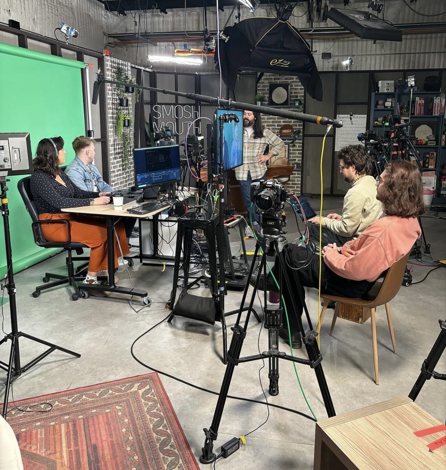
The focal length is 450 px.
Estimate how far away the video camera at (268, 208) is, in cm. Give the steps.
Endpoints: (270, 179), (270, 236)
Physical size ≈ 24.1 cm
Size in pixels = 236 - 179 = 57 px
Distance from the camera = focal length * physical size / size in pixels = 450 * 24.1 / 57 = 190.3 cm
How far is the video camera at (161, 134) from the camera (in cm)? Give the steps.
Endpoints: (153, 133), (172, 133)
Physical size ≈ 18.6 cm
Size in pixels = 172 - 153 = 19 px
Distance from the camera = focal length * physical size / size in pixels = 450 * 18.6 / 19 = 440.5 cm
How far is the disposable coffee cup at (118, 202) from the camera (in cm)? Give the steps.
Endpoints: (117, 192), (117, 209)
Physical size ≈ 13.8 cm
Size in pixels = 209 - 192 = 17 px
Distance from the camera = focal length * physical size / size in pixels = 450 * 13.8 / 17 = 365.3 cm
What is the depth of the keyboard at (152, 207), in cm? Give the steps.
Endpoints: (129, 213), (169, 201)
Physical size ≈ 34.4 cm
Size in pixels = sqrt((169 - 129)^2 + (213 - 201)^2) = 42 px
Distance from the camera = focal length * physical size / size in pixels = 450 * 34.4 / 42 = 368.6 cm
